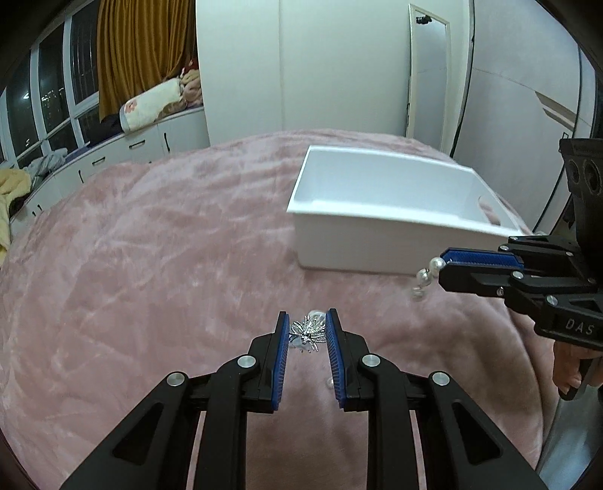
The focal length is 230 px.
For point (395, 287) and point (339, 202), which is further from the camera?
point (339, 202)

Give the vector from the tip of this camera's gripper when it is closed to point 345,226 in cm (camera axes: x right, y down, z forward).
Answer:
(4.3, -6.8, 9.7)

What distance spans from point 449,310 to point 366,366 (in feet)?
0.732

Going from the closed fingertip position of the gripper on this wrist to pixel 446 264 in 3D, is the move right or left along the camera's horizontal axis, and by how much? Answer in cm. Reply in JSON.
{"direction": "right", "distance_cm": 8.3}

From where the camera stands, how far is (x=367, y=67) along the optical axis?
942 millimetres

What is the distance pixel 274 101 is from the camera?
94.6cm

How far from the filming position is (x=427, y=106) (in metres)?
1.170

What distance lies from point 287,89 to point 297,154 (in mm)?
809

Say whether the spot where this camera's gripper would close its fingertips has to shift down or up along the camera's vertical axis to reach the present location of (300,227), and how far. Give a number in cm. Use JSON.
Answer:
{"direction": "up", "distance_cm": 6.9}

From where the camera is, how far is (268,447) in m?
0.149

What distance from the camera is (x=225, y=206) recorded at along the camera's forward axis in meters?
0.378

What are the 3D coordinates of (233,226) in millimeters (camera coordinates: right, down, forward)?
(-106, -50, 340)

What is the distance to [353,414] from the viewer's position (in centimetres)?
17.4

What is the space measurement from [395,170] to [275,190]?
0.699ft

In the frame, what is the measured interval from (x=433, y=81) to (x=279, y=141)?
1.451m

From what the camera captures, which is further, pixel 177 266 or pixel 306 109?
pixel 306 109

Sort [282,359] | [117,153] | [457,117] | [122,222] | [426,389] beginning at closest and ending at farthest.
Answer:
[426,389]
[282,359]
[122,222]
[117,153]
[457,117]

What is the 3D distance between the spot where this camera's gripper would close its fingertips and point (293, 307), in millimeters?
124

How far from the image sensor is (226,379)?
68mm

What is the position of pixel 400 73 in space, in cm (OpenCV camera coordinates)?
(59.8, -114.2, 97.9)

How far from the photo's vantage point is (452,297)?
24.5 centimetres

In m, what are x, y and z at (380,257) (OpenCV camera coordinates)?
(0.089, -0.003, 0.257)

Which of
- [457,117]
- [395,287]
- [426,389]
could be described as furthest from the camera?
[457,117]

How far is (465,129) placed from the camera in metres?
1.246

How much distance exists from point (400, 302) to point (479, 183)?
0.806 ft

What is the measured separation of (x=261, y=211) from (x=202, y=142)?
4.099 feet

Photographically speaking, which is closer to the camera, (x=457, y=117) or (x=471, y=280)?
(x=471, y=280)
